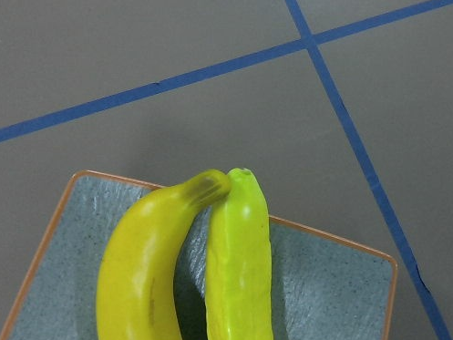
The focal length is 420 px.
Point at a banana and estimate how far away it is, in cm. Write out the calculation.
Location: (238, 257)
Edges: (205, 268), (270, 265)
Size in the image = √((270 − 205)² + (268 − 265)²) = 65 px
Physical size ≈ 3.8 cm
Distance from the camera = focal length × physical size ÷ size in the image = 420 × 3.8 ÷ 65 = 24.6 cm
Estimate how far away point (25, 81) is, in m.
0.33
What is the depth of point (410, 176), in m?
0.36
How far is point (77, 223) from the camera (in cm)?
25.1
